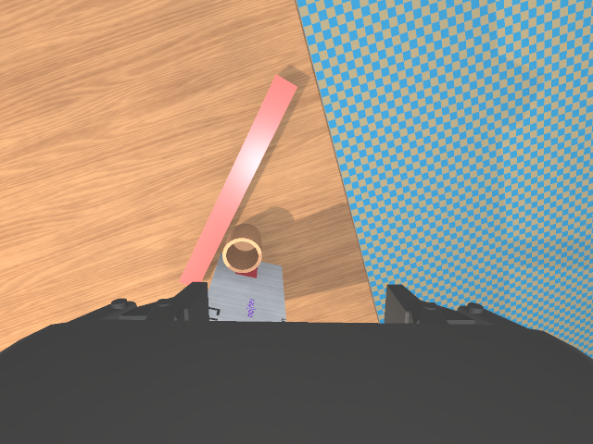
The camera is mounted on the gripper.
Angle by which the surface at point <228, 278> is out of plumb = 0°
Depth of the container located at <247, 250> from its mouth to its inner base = 4 centimeters
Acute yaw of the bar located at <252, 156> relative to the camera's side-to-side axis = 62°
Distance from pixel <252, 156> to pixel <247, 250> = 12 centimeters
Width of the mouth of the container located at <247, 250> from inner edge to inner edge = 3 centimeters
